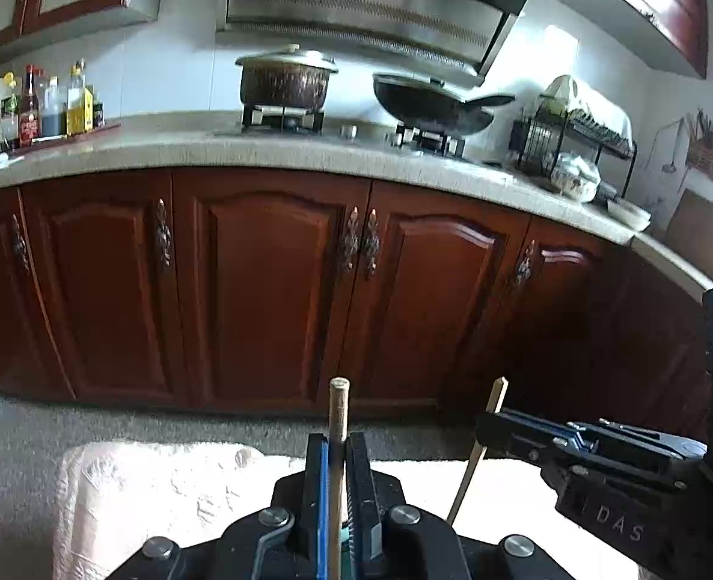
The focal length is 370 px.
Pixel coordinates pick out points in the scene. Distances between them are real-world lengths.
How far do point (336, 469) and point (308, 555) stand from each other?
0.157ft

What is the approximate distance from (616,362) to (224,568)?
3.798ft

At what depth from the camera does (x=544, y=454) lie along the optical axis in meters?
0.128

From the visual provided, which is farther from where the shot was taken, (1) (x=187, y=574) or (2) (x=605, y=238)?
(2) (x=605, y=238)

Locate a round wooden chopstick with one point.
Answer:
[335, 508]

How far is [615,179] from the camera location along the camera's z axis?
47.99 inches

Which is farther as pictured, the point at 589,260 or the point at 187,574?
the point at 589,260

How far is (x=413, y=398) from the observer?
1.053 meters

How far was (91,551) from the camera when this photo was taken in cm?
20.3

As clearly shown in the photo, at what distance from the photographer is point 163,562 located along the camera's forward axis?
0.053m

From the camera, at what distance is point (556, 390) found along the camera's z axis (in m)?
1.109

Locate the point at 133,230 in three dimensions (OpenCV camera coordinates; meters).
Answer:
(-0.469, -0.144, 0.679)

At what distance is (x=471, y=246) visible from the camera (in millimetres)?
831

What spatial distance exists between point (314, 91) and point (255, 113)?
0.605 feet

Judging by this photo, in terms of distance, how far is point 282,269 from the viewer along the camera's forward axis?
2.602 ft

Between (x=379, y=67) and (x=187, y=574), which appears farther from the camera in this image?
(x=379, y=67)

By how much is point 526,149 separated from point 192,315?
1269 millimetres

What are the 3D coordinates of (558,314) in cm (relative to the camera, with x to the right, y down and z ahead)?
(59.5, 5.0, 97.0)
